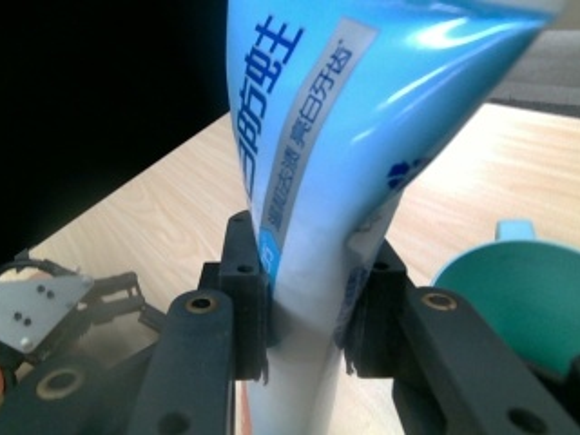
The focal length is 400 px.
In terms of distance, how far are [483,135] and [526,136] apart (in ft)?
0.125

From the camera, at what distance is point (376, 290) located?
0.081 metres

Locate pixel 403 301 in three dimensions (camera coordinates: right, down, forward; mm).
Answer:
(22, 16, 79)

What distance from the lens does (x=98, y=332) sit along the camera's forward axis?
0.386 meters

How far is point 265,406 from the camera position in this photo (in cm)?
9.8

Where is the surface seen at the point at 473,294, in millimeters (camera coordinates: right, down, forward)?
(98, 41, 219)

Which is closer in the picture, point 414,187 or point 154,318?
point 154,318

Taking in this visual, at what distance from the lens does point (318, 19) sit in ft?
0.180

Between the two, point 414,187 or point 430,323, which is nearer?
point 430,323

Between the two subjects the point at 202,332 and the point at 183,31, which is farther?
the point at 183,31

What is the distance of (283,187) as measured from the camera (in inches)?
2.63

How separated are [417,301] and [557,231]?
0.989ft

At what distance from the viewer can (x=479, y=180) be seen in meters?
0.379

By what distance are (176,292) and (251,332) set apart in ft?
1.092

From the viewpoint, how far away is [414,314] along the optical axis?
0.072 meters

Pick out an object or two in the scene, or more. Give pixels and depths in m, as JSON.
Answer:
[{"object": "cup", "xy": [512, 299], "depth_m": 0.222}]

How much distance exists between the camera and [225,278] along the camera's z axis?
7.6 centimetres

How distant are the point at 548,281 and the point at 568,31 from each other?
158.1cm
